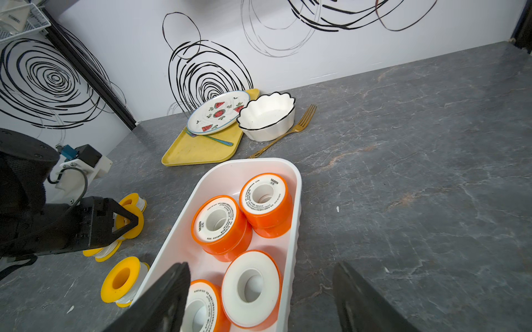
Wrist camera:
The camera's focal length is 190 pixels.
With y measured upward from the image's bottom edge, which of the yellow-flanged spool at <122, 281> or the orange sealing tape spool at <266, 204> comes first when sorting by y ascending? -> the yellow-flanged spool
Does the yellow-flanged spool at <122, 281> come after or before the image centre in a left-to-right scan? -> before
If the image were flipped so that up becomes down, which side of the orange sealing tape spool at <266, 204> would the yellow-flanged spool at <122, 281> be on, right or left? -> left
